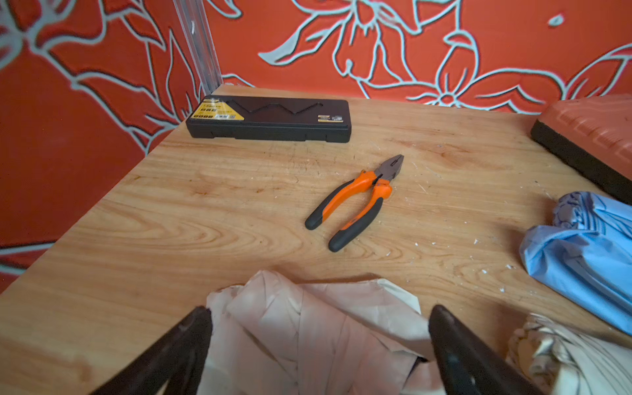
How far back from the lens is the cream sleeve at x=290, y=345 in inches? Return JSON.
Answer: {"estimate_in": 5.0}
is pixel x=58, y=331 nearer to camera compared to pixel x=101, y=22
Return JSON.
Answer: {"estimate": true}
Which is farther away in this picture, pixel x=375, y=317 or pixel x=84, y=256? Return JSON.
Answer: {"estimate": "pixel x=84, y=256"}
